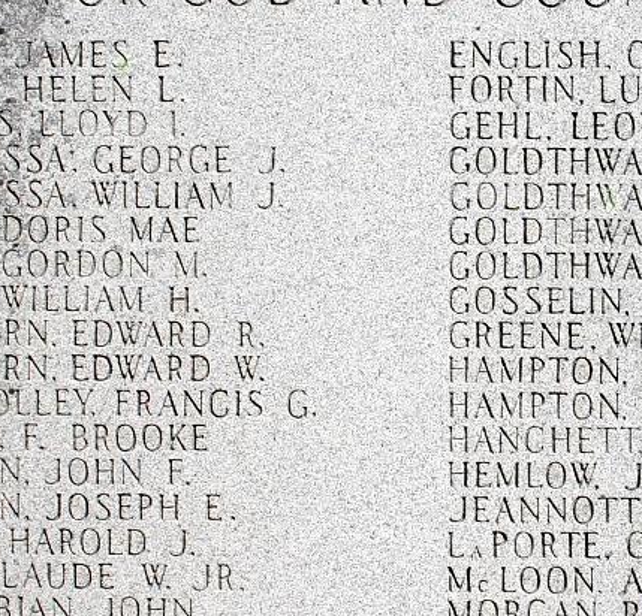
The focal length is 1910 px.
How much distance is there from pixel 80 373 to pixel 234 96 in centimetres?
64

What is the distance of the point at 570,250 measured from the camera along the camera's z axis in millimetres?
3791

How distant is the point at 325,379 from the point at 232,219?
0.37 m

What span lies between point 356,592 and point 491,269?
70 centimetres

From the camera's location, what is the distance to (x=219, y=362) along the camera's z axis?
3824 millimetres

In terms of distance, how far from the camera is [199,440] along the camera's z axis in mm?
3835

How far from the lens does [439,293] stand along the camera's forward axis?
3.79 metres

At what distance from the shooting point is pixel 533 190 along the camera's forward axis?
377cm

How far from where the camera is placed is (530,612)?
3836mm

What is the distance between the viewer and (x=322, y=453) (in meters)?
3.82

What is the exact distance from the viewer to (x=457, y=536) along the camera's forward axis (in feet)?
12.6

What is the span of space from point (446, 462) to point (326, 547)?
294 millimetres

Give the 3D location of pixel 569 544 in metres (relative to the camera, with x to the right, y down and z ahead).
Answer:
(0.50, 0.48, 3.83)

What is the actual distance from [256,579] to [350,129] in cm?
92

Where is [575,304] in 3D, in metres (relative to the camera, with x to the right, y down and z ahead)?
(0.51, -0.01, 3.80)

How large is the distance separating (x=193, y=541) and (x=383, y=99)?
965 millimetres

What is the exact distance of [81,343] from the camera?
3855 millimetres

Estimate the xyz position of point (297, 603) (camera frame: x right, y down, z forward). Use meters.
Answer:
(-0.05, 0.59, 3.84)
